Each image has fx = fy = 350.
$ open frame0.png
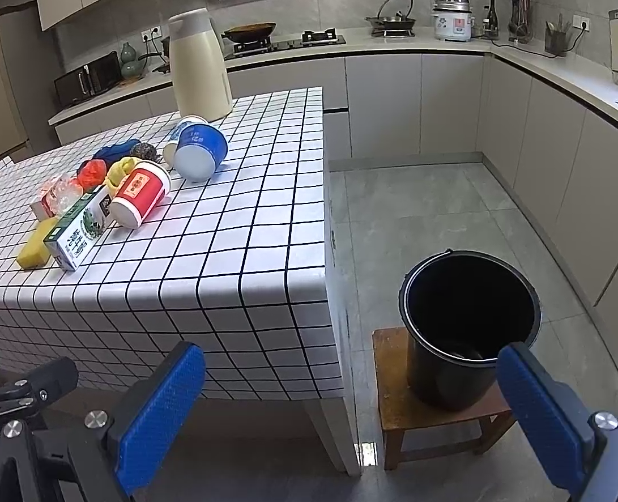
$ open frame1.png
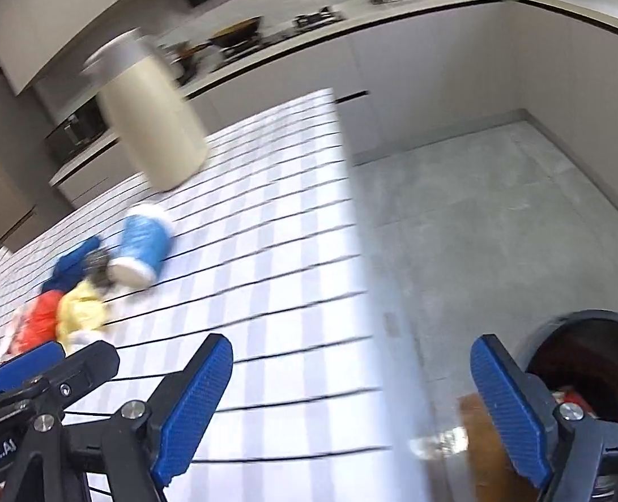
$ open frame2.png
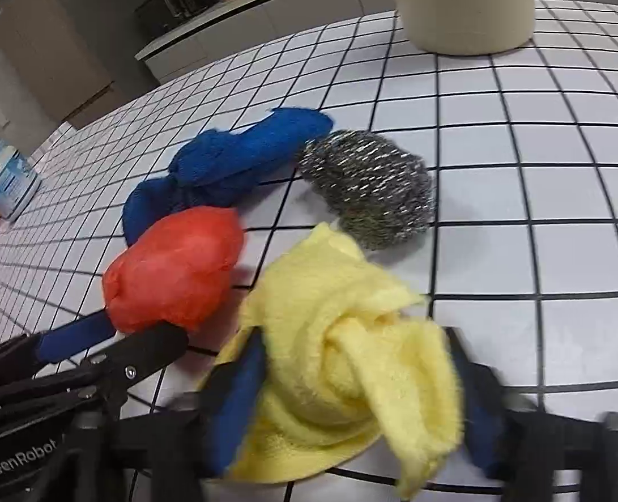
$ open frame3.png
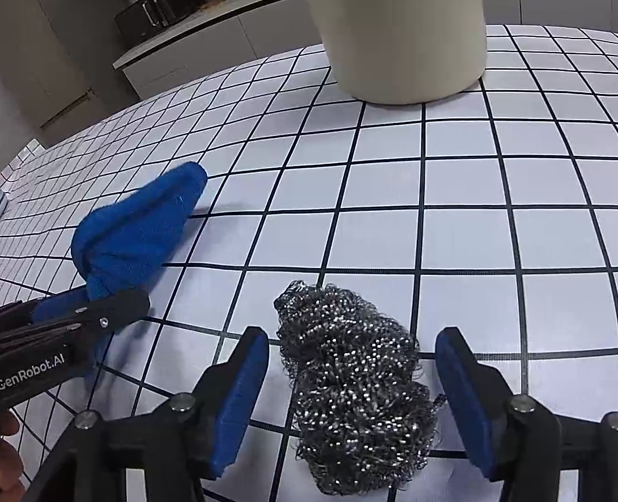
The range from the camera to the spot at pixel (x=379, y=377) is 10cm.
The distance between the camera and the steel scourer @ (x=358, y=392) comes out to 10cm.
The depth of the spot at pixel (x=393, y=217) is 17cm.
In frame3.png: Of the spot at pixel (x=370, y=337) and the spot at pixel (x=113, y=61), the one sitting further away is the spot at pixel (x=113, y=61).
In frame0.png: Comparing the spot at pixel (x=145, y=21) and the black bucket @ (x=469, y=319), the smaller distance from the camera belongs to the black bucket @ (x=469, y=319).
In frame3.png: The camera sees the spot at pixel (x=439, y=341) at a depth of 11cm.
